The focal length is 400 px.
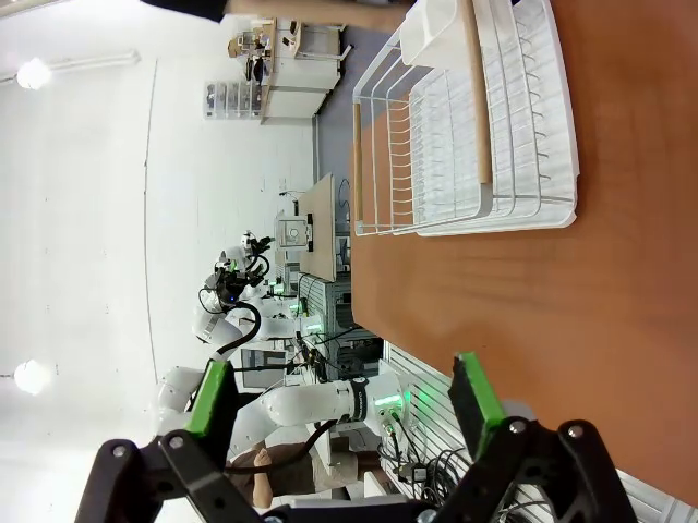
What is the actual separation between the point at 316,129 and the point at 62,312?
481.1 cm

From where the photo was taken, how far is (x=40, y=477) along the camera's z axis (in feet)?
13.315

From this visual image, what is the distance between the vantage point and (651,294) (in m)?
0.306

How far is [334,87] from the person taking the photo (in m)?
5.261

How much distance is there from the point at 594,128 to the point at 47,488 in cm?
689.2

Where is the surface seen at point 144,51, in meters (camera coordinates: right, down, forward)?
(-3.094, -3.289, 4.759)

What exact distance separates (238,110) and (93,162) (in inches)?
91.98

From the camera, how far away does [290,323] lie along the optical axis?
87.77 inches

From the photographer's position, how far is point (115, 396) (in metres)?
4.856

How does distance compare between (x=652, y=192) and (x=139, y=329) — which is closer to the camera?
(x=652, y=192)

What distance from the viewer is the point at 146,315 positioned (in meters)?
5.081

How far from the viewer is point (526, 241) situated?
19.66 inches

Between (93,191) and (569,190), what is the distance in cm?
592.7

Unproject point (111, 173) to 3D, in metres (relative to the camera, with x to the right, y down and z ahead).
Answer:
(-3.405, -1.373, 4.839)

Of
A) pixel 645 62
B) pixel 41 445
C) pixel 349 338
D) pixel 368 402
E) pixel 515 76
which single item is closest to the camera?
pixel 645 62

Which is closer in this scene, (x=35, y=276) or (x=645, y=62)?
(x=645, y=62)

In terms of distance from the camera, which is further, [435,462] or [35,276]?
[35,276]

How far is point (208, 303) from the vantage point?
4.061 feet

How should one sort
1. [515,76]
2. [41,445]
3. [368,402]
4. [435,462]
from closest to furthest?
1. [515,76]
2. [435,462]
3. [368,402]
4. [41,445]

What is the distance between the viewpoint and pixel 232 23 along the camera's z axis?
15.035 ft

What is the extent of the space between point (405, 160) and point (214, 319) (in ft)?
2.625

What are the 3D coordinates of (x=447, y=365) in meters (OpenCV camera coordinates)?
(0.182, 0.179, 0.706)

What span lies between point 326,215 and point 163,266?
387.6cm
